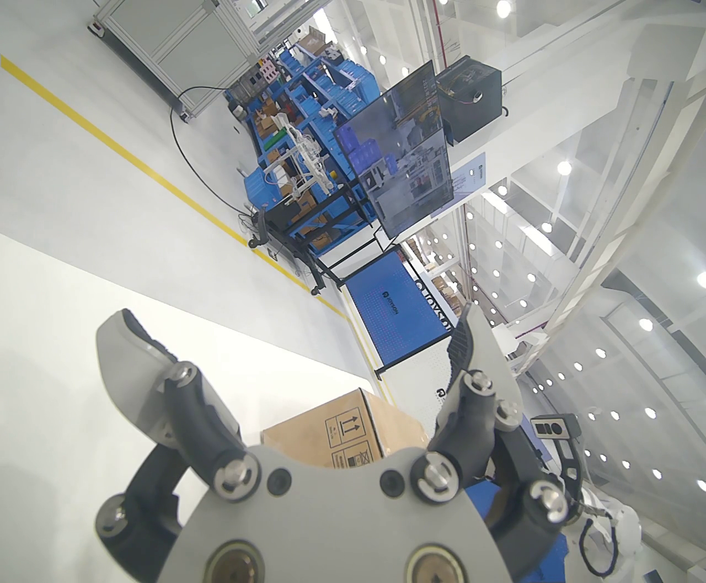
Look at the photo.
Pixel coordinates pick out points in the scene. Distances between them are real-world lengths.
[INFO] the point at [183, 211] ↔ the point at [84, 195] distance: 0.61 m
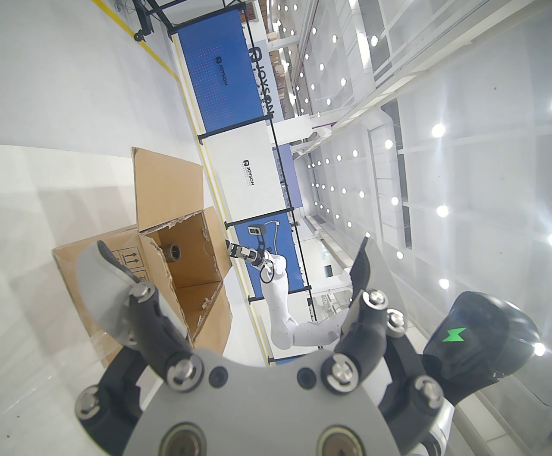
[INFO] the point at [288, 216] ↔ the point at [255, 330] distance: 2.34 m
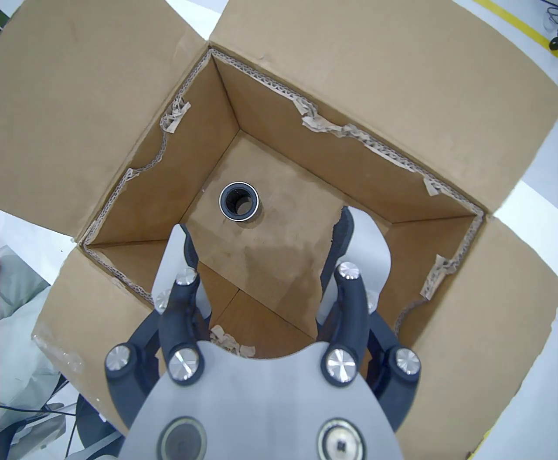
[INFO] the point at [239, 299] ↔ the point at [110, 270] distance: 0.16 m
